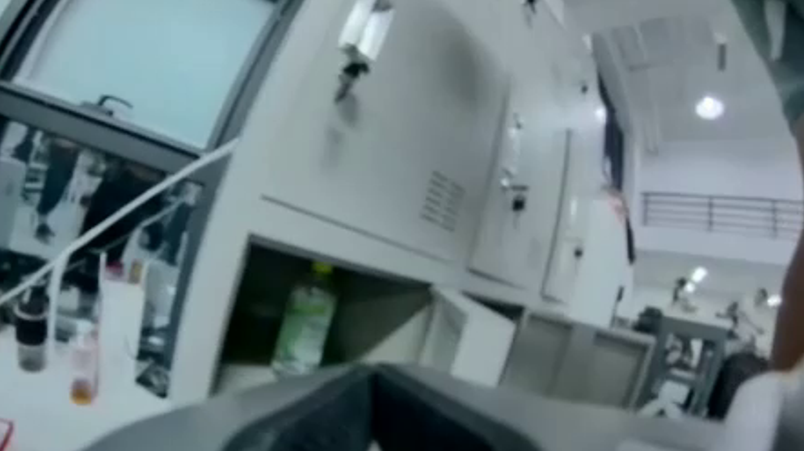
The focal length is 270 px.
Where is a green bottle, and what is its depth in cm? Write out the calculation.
Location: (302, 320)
Edge pixels: (285, 313), (330, 326)
Size in pixels = √((330 - 285)² + (326 - 313)²) = 47 px
Actual size ≈ 6.8 cm
Depth = focal length × actual size / size in pixels = 270 × 6.8 / 47 = 39.1 cm
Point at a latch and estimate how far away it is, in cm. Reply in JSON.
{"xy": [364, 37], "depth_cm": 25.5}
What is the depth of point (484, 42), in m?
0.36
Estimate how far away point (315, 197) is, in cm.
24.3
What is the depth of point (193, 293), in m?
0.19
